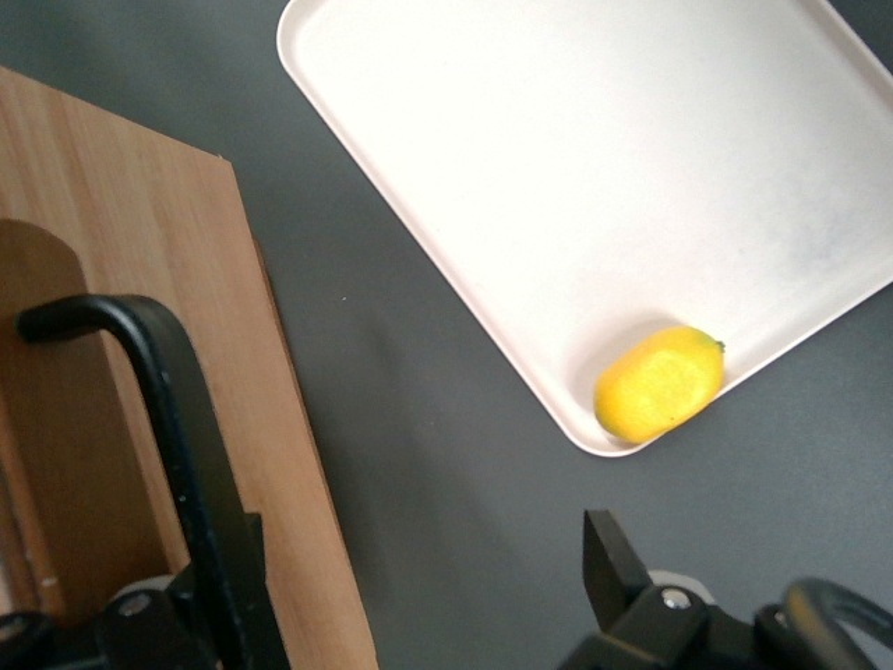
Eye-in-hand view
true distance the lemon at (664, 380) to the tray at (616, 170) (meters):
0.135
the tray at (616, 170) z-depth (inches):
13.3
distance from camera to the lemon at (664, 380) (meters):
0.302
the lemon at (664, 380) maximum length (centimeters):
8.1
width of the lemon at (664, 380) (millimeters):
50
